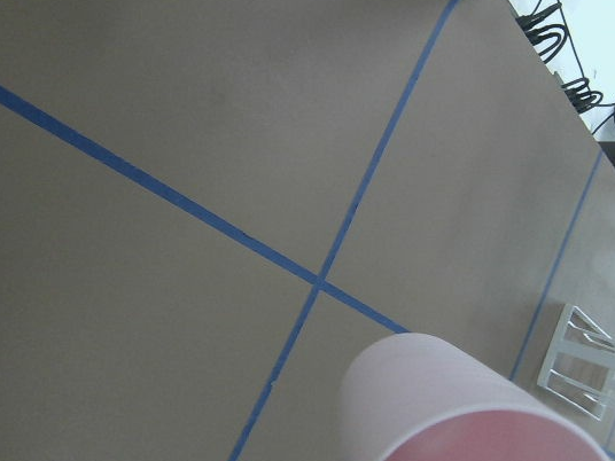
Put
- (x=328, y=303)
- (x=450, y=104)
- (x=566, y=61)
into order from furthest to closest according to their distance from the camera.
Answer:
1. (x=566, y=61)
2. (x=450, y=104)
3. (x=328, y=303)

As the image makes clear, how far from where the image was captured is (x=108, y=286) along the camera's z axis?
40.0 centimetres

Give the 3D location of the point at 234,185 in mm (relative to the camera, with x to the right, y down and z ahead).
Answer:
(-63, -39, 457)

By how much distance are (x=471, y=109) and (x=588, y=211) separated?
0.415 m

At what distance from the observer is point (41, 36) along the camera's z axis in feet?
1.131

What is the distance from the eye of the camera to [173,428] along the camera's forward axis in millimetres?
455

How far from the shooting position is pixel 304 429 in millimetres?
559

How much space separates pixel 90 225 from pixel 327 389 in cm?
31.2

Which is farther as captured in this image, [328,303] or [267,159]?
[328,303]

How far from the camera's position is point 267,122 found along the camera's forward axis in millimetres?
469

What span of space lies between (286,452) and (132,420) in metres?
0.183

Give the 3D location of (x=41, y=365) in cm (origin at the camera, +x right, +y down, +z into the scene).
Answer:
(-18.7, 9.5, 37.7)

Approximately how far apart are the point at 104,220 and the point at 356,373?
265 millimetres

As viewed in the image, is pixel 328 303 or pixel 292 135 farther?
pixel 328 303

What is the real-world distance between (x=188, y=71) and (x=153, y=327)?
0.671ft

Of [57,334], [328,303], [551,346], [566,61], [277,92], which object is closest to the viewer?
[57,334]

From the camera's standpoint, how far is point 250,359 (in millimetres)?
498

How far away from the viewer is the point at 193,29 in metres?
0.411

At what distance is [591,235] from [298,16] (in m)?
0.742

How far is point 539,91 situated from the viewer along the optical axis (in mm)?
765

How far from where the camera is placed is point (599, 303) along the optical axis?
103.6 centimetres

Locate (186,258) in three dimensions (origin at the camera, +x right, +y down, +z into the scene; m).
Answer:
(-0.099, 0.023, 0.438)

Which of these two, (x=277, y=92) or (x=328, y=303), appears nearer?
(x=277, y=92)
